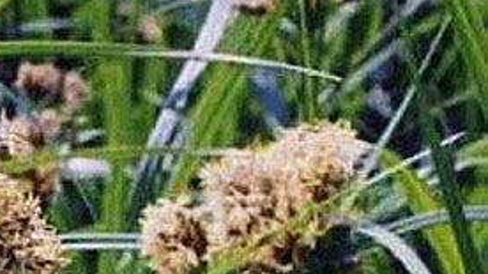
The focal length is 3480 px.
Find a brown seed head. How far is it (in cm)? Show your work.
Pixel: (278, 198)
Endpoints: (214, 260), (347, 128)
Span in pixels = √((347 − 214)² + (260 − 128)²) = 187 px
True span ≈ 4.4 cm
Distance from the camera = focal length × true span / span in pixels = 3480 × 4.4 / 187 = 81.9 cm
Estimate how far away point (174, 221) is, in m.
0.838
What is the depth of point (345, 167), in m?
0.815
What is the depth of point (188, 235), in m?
0.835
